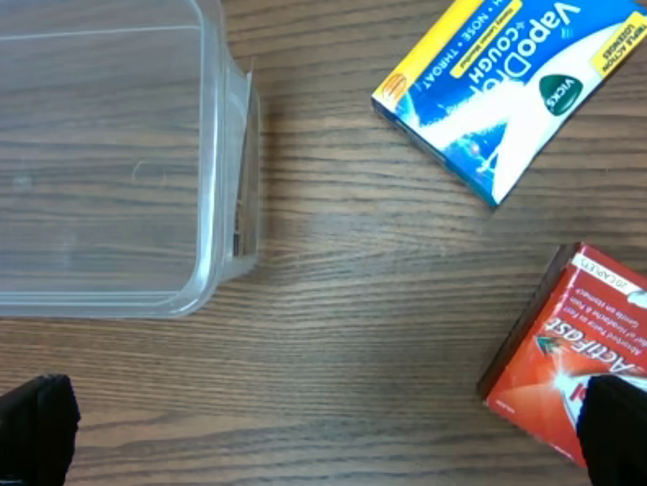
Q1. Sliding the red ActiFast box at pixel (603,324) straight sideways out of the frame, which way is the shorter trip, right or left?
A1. right

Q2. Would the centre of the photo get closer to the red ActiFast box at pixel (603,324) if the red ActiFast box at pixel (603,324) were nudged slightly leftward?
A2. yes

